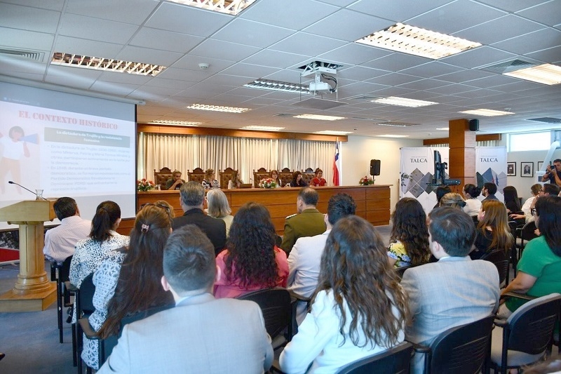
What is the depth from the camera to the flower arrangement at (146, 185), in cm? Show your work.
Edge pixels: (137, 184), (155, 184)
True size parallel to the image plane ~ 36.3 cm
Size in the image = 155 - 137 = 18 px
Focal length ~ 380 px
Depth = focal length * true size / size in the image = 380 * 36.3 / 18 = 766.3 cm
